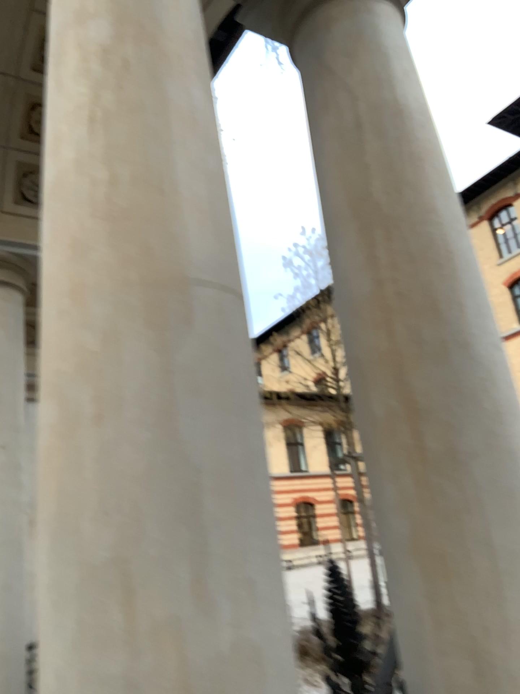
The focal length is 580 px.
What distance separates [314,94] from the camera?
1704 mm

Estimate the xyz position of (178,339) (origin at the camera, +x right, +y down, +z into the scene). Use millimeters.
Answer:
(-125, -1, 913)

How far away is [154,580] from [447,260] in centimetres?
100

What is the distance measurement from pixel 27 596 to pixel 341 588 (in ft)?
6.84

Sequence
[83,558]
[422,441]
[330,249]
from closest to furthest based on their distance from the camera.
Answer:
1. [83,558]
2. [422,441]
3. [330,249]

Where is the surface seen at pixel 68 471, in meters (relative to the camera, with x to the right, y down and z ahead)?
(-0.28, 0.20, 0.87)

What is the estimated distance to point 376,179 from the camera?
4.89ft

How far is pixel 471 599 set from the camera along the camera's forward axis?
3.75 ft

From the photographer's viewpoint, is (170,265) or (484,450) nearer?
(170,265)

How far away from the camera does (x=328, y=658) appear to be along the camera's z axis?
1.10 m

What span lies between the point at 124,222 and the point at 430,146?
93cm

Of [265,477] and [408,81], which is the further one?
[408,81]

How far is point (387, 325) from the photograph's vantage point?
1376mm

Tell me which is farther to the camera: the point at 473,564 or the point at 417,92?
the point at 417,92

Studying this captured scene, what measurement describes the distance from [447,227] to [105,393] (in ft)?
3.14

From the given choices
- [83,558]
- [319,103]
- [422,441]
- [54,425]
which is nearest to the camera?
[83,558]

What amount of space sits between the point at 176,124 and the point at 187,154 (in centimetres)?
7

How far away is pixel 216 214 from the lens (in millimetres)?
1058

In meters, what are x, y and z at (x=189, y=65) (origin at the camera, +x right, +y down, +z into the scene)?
(-0.14, -0.56, 1.18)

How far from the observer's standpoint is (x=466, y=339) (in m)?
1.32

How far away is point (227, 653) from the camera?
771 mm

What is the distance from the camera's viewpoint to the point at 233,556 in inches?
32.6

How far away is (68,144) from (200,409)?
1.88 ft
